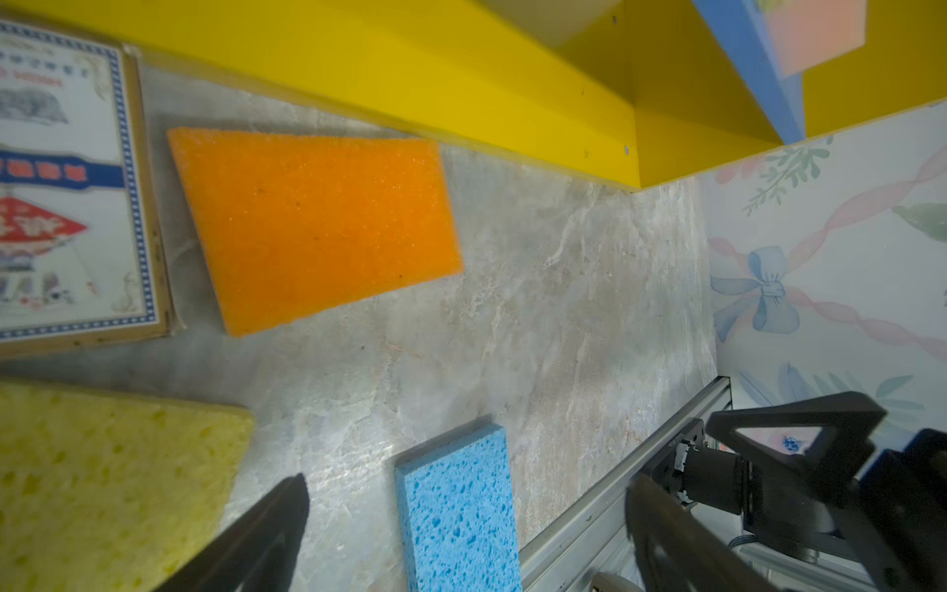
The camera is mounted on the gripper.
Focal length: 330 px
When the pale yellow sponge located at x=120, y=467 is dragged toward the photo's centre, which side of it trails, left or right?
left
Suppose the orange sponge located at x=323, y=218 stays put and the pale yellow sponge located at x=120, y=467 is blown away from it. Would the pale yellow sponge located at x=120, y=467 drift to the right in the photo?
no
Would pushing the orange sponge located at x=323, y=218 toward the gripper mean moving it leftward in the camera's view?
no
